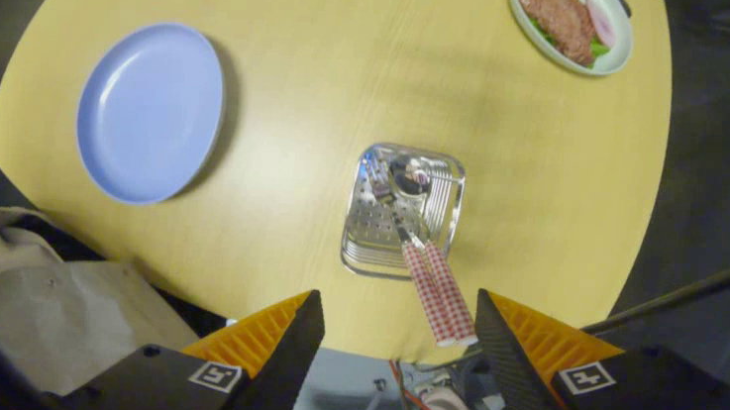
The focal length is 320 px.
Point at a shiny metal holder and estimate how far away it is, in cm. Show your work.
Position in the image: (375, 240)
Edge pixels: (349, 203), (457, 224)
Size in the image = √((457 - 349)² + (224 - 203)²) = 110 px
Actual size ≈ 11.3 cm
Depth = focal length · actual size / size in the image = 320 · 11.3 / 110 = 32.9 cm
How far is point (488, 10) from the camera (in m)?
0.339
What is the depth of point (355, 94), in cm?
31.7
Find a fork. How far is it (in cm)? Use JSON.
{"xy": [415, 255], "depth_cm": 24.4}
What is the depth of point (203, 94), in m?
0.276
